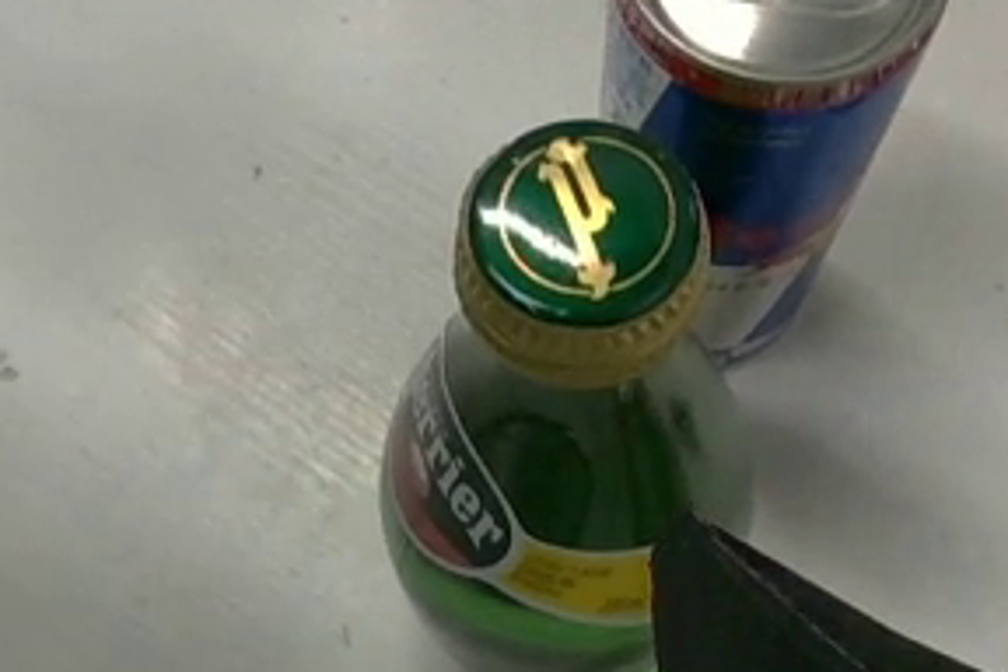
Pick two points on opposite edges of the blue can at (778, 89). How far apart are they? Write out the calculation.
Physical size ≈ 5.1 cm
Edge pixels: (610, 8), (881, 139)
Size in the image = √((881 − 610)² + (139 − 8)²) = 301 px
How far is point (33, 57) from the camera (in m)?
0.39
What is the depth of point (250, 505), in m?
0.34
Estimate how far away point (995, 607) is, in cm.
30.2
